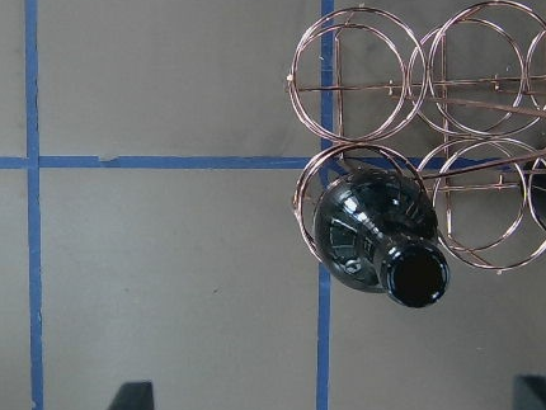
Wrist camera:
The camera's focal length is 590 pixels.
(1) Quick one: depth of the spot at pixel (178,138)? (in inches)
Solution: I'd estimate 19.2 in.
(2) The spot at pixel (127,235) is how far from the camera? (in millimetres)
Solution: It's roughly 499 mm from the lens.
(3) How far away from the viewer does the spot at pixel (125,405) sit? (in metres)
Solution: I'd estimate 0.134 m.
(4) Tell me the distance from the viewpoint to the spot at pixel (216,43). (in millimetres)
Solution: About 477 mm.
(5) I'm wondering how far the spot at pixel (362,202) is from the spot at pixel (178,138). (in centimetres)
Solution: Close to 21.4 cm.
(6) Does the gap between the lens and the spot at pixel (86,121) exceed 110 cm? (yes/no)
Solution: no
